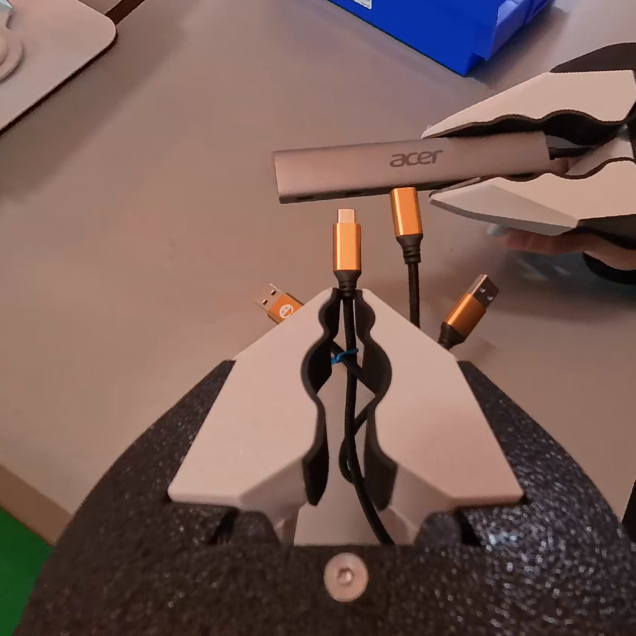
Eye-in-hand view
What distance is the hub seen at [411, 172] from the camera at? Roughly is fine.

The hub seen at [411, 172] sits about 15 centimetres away.

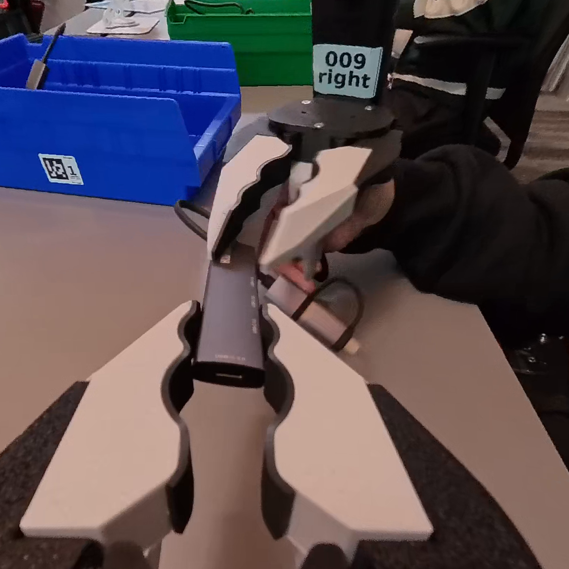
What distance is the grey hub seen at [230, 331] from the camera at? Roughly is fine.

The grey hub seen at [230, 331] sits about 12 centimetres away.

